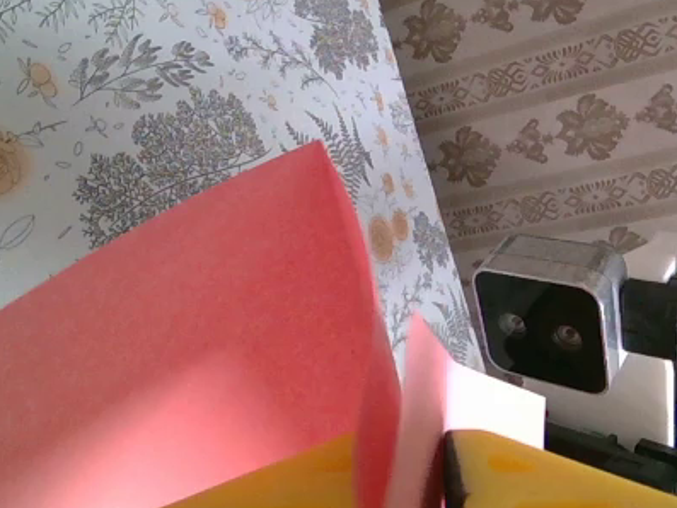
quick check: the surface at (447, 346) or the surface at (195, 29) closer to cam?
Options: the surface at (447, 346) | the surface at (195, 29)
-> the surface at (195, 29)
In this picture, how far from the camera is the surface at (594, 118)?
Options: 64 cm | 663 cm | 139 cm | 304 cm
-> 64 cm
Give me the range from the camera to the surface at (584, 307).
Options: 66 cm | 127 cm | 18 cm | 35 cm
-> 18 cm
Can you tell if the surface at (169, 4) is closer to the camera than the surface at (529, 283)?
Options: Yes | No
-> No
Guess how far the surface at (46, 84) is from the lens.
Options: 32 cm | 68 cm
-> 32 cm
